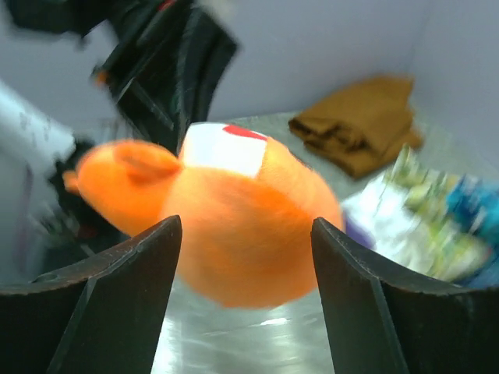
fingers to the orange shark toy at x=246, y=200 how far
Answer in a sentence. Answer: The separation between the fingertips and the orange shark toy at x=246, y=200 measures 0.5 in.
